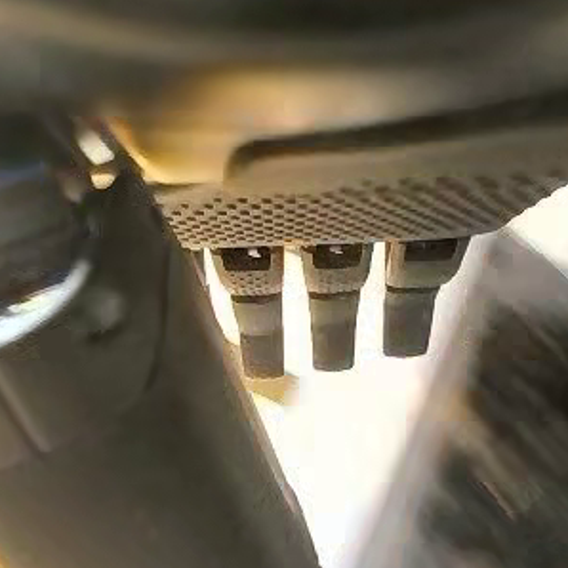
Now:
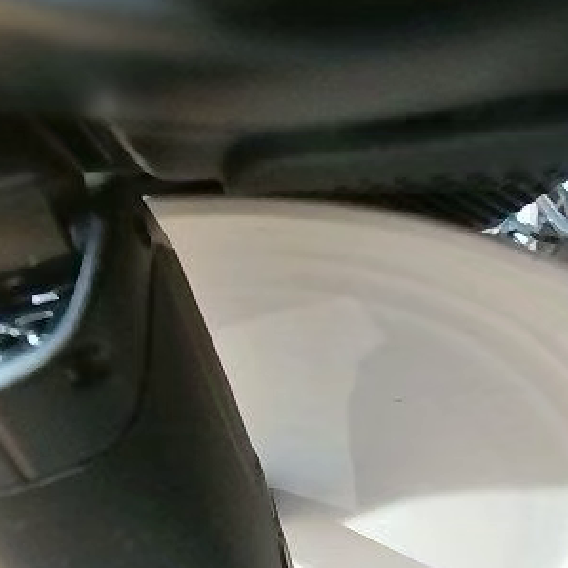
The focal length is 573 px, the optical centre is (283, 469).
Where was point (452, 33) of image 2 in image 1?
on the gripper
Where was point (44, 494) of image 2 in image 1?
on the gripper
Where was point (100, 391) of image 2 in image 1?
on the gripper
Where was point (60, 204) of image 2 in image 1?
on the gripper
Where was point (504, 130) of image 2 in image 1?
on the gripper
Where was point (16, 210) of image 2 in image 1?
on the gripper
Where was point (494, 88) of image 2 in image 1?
on the gripper
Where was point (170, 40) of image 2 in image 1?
on the gripper
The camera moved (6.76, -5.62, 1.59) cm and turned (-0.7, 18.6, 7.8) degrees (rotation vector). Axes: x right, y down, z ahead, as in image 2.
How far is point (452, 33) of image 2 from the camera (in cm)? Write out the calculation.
In image 1: it moves with the camera, so can't triangulate
Depth by eye ≈ 4.6 cm
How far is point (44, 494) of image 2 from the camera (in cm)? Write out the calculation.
In image 1: it moves with the camera, so can't triangulate
Depth by eye ≈ 5.6 cm
